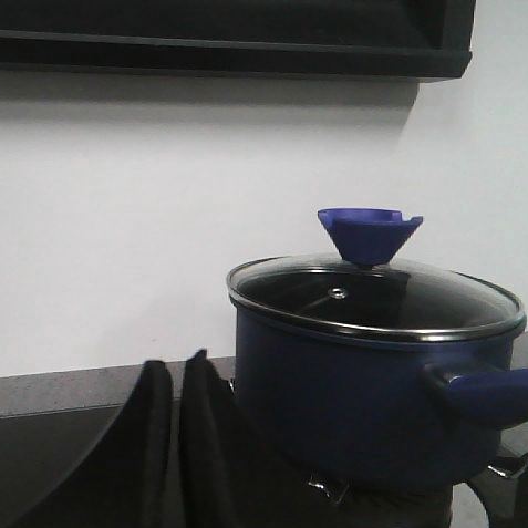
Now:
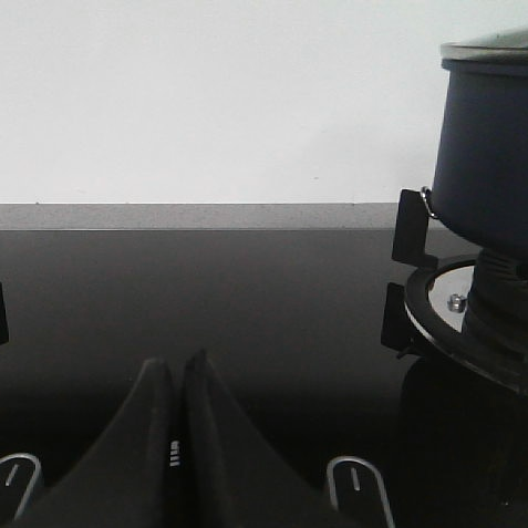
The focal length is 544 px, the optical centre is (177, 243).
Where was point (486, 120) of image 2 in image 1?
[261, 351]
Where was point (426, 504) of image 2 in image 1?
out of view
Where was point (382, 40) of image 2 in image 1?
[198, 223]
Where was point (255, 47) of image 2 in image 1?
[90, 231]
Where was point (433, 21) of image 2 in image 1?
[236, 208]
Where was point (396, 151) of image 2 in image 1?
[220, 312]
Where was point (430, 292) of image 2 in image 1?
hidden
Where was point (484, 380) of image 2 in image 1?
out of view
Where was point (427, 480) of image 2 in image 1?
out of view
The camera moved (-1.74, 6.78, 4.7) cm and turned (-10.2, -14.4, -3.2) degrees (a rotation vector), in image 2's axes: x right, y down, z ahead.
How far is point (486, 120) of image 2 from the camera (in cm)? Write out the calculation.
In image 1: (261, 351)
Lens distortion: small
With the camera's turn undone = (261, 351) rotated by (10.2, 14.4, 3.2) degrees = (403, 265)
Disparity in y = 265 - 120 = 145 px
Pixels from centre = 265 - 243 = 22 px
Depth = (focal length * move down - pixels from centre * move ahead) / disparity = (544 * 6.78 - 22 * 4.7) / 145 = (3688.32 - 103.4) / 145 = 3584.92 / 145 = 24.7 cm
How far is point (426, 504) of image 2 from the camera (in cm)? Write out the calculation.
In image 1: out of view, so can't triangulate
Depth ~ 20.4 cm
